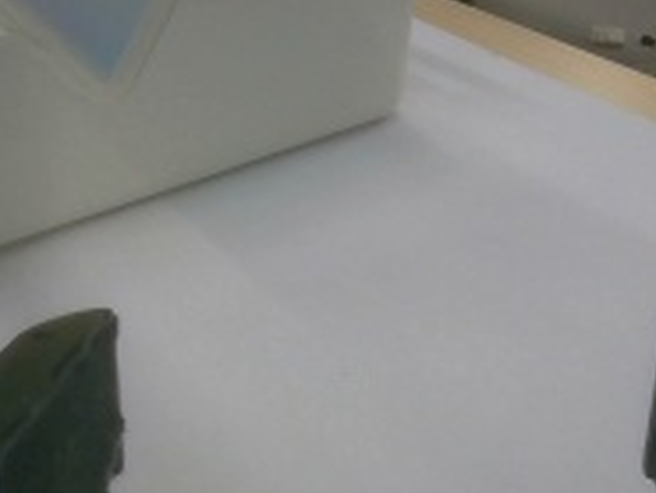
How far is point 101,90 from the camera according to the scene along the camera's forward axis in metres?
0.233

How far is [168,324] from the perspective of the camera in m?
0.298

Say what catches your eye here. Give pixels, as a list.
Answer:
- bin (150,76)

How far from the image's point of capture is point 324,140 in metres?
0.415

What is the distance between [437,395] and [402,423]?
0.019 metres

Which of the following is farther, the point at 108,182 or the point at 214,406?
the point at 108,182

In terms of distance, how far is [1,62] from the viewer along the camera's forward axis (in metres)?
0.292

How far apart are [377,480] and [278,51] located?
0.685 ft

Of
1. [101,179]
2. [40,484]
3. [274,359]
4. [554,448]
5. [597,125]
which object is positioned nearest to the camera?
[40,484]

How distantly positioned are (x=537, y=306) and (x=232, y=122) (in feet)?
0.537

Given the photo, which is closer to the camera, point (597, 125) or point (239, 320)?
point (239, 320)

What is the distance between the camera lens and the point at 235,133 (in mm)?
372

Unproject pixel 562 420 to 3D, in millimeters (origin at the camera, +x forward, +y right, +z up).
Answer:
(262, 80, -60)

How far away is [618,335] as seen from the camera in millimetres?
297

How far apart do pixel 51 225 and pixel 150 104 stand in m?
0.069

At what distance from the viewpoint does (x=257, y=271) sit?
32.6cm

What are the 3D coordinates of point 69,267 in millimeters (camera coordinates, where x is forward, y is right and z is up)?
(325, -110, -9)

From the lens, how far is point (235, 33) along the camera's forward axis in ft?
1.134
